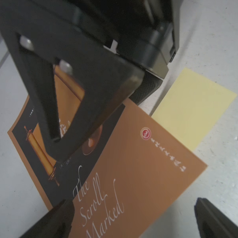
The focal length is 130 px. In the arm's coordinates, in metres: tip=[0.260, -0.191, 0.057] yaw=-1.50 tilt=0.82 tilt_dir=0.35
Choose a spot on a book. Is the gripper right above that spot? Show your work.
Book: at (128, 165)
Spot straight below the gripper: (132, 189)
Error right in the picture ≈ 0.005 m (as if seen from straight overhead; perspective puts the point's pixel left of the landing spot)
Error up in the picture ≈ 0.022 m
Picture right, in the arm's axes = (cos(yaw), sin(yaw)) = (cos(-1.50), sin(-1.50)) = (0.071, -0.997)
Picture up, in the arm's axes = (-sin(yaw), cos(yaw)) = (0.997, 0.071)
Move = error right × picture right + error up × picture up = 0.005 × (0.071, -0.997) + 0.022 × (0.997, 0.071) = (0.022, -0.003) m
New position = tip + move = (0.260, -0.191) + (0.022, -0.003) = (0.282, -0.194) m
Distance to move = √(0.022² + (-0.003)²) = 0.022 m
Lined up (within 0.02 m)? 0.022 ≥ 0.02, so no
